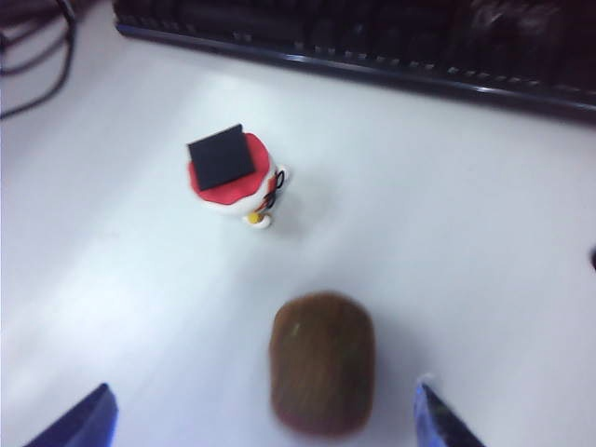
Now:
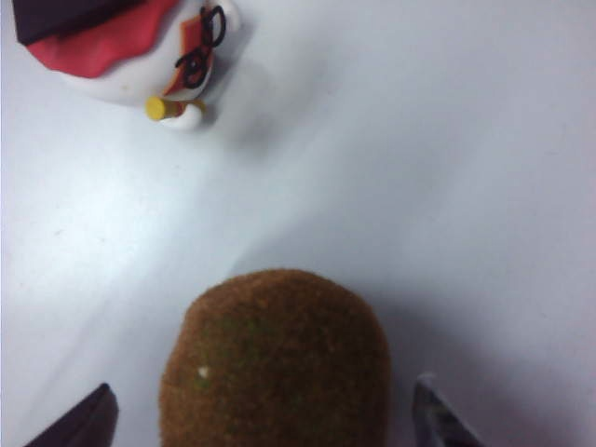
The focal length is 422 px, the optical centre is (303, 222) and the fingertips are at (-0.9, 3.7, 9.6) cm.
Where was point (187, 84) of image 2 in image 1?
[266, 205]
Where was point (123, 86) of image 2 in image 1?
[239, 208]
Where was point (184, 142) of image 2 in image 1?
[256, 235]
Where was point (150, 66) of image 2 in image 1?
[253, 199]
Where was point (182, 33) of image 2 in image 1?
[268, 184]
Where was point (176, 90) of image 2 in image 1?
[260, 209]
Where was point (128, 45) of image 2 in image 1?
[247, 190]
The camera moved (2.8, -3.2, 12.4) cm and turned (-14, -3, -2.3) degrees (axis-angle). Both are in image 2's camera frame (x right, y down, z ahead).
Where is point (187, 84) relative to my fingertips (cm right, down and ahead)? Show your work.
Match in image 1: (266, 205)
Lens distortion: small
With the camera's turn undone = (266, 205) rotated by (14, 3, 2.3) degrees = (290, 98)
Shift in x = 290 - 187 = 103 px
Pixels from centre = 290 - 303 = -13 px
Depth = (focal length * move right - pixels from centre * move ahead) / shift = (422 * 2.8 - (-13) * 12.4) / 103 = (1181.6 - (-161.2)) / 103 = 1342.8 / 103 = 13.0 cm
Right of the camera = (x - centre x) * depth / focal length = (187 - 303) * 13.0 / 422 = -3.6 cm
Down from the camera = (y - centre y) * depth / focal length = (84 - 222) * 13.0 / 422 = -4.3 cm
Offset = (right, down, depth) - fingertips = (-3.6, -4.3, 13.0) - (-0.9, 3.7, 9.6) = (-2.7, -8.0, 3.4) cm
Between the fingers? no
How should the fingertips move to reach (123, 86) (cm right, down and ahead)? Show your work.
Match in image 1: (239, 208)
Lens distortion: small
With the camera's turn undone = (239, 208) rotated by (14, 3, 2.3) degrees = (262, 100)
Shift in x = 262 - 123 = 139 px
Pixels from centre = 262 - 303 = -41 px
Depth = (focal length * move right - pixels from centre * move ahead) / shift = (422 * 2.8 - (-41) * 12.4) / 139 = (1181.6 - (-508.4)) / 139 = 1690 / 139 = 12.2 cm
Right of the camera = (x - centre x) * depth / focal length = (123 - 303) * 12.2 / 422 = -5.2 cm
Down from the camera = (y - centre y) * depth / focal length = (86 - 222) * 12.2 / 422 = -3.9 cm
Offset = (right, down, depth) - fingertips = (-5.2, -3.9, 12.2) - (-0.9, 3.7, 9.6) = (-4.3, -7.6, 2.6) cm
Between the fingers? no
